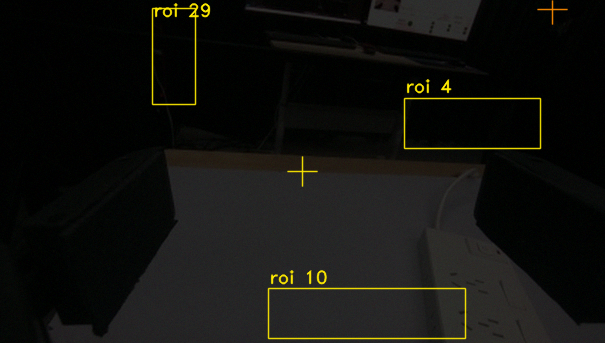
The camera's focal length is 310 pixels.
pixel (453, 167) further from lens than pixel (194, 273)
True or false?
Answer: True
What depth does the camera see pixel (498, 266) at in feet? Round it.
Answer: 1 foot
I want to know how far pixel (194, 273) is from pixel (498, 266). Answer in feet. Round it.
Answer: 1 foot
